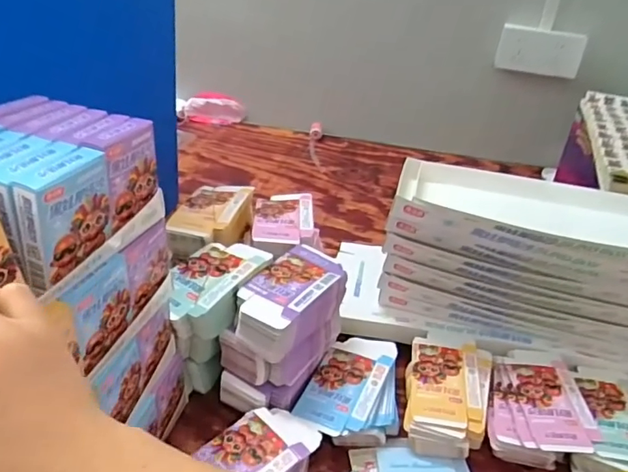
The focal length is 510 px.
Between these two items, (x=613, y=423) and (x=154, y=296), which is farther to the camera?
(x=613, y=423)

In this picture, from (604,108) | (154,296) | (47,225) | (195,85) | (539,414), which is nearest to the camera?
(47,225)

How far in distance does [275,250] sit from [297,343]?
0.441ft

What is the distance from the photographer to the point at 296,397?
61.0 centimetres

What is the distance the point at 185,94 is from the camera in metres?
1.366

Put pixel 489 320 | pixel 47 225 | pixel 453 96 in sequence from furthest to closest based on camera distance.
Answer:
pixel 453 96, pixel 489 320, pixel 47 225

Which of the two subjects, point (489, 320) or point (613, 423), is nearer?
point (613, 423)

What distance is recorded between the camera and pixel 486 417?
60.1cm

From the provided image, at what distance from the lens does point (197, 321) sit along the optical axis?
575mm

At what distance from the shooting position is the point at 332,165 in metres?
1.208

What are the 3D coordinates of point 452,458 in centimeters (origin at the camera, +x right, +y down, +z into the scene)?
(16.1, 25.8, 58.7)

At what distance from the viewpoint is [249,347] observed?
0.582 meters

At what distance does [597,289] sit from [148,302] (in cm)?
51.5

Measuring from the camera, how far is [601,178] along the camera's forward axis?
762 millimetres

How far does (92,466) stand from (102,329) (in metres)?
0.211

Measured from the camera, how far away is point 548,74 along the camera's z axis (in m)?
1.103

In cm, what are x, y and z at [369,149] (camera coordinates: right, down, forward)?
(14.3, -22.1, 129.6)

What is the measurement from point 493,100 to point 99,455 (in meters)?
1.184

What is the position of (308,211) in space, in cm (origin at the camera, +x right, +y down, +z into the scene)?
(-0.8, -3.6, 74.5)

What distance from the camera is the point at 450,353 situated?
664 millimetres

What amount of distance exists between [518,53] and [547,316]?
70.1 cm

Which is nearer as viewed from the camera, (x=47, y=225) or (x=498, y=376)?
(x=47, y=225)

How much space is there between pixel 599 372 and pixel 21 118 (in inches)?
28.11
